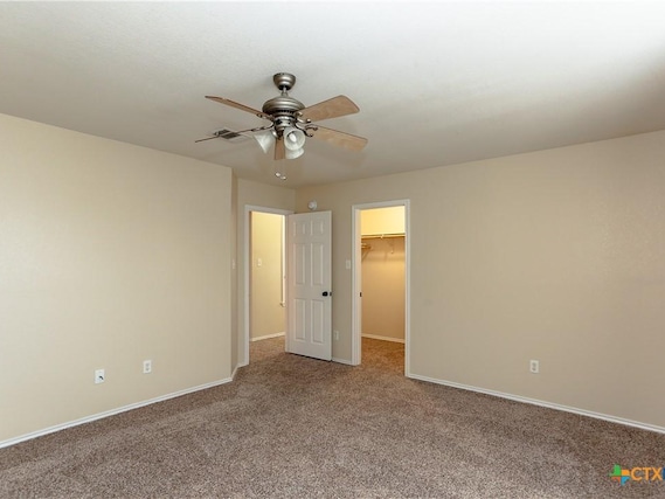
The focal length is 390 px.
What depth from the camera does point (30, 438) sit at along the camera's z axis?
2923 mm

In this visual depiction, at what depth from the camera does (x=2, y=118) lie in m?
2.82

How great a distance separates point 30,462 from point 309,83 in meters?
3.04

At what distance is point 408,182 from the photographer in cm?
454

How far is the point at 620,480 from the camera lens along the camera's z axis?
237cm

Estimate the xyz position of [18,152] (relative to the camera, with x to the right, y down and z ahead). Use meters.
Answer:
(-2.32, -0.72, 2.90)

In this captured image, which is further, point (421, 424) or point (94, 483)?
point (421, 424)

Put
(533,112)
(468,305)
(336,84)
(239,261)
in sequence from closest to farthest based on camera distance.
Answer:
1. (336,84)
2. (533,112)
3. (468,305)
4. (239,261)

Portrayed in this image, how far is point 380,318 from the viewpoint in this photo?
666 centimetres

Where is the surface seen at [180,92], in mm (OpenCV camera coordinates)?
(-941, -970, 2422)

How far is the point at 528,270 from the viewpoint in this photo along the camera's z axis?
3.73 meters

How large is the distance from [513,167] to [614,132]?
2.82ft

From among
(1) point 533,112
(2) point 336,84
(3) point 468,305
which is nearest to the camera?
(2) point 336,84

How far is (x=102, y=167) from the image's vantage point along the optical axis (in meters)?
3.35

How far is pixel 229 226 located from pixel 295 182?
1.21m

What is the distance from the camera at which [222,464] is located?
2.58 meters

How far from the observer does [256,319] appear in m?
6.47

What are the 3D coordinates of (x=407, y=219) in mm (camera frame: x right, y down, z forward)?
(875, -354, 4544)

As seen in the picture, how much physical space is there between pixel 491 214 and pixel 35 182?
4001 millimetres

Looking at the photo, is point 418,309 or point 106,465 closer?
point 106,465

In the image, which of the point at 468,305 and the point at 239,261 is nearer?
the point at 468,305

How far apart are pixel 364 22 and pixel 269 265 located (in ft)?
17.6

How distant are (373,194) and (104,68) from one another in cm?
325
